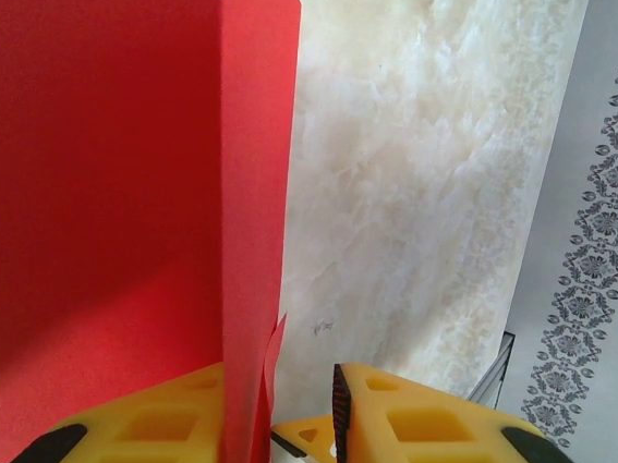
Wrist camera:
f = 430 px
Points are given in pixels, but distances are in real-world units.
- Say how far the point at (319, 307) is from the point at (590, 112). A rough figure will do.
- about 53 cm
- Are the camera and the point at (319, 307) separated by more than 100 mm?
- yes
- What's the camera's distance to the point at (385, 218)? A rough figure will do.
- about 22 cm
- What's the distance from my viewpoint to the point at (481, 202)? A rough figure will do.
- about 34 cm
